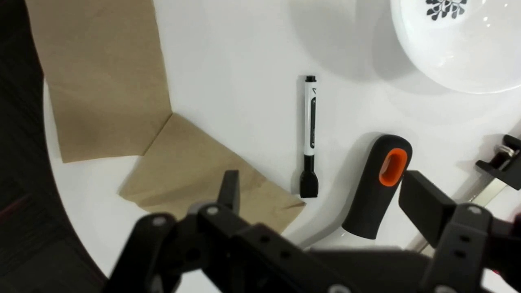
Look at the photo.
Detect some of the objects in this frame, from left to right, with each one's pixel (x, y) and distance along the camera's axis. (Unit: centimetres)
1. brown paper napkin: [101, 61], 25.6 cm
2. brown paper napkin: [184, 166], 29.5 cm
3. black and white marker: [309, 182], 30.5 cm
4. black handled utensil: [390, 155], 28.8 cm
5. white bowl: [471, 46], 26.8 cm

